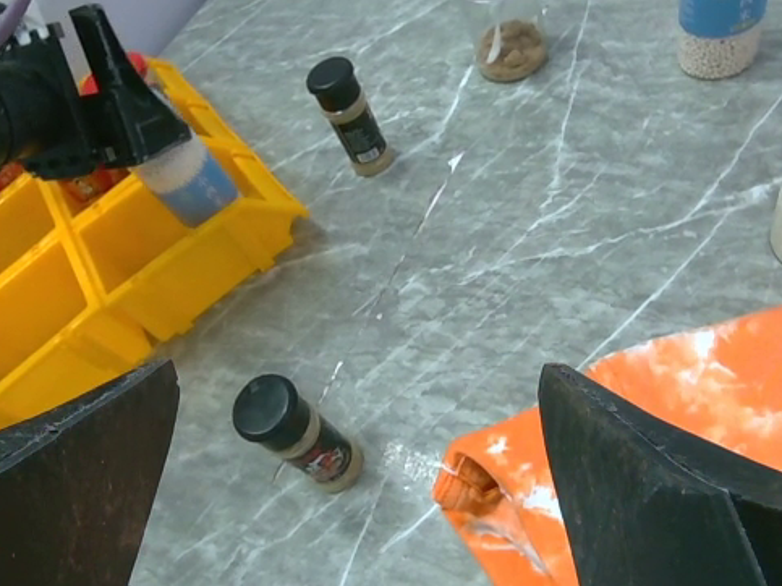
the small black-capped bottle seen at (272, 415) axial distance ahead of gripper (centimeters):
9.5
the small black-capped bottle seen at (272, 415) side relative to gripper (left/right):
left
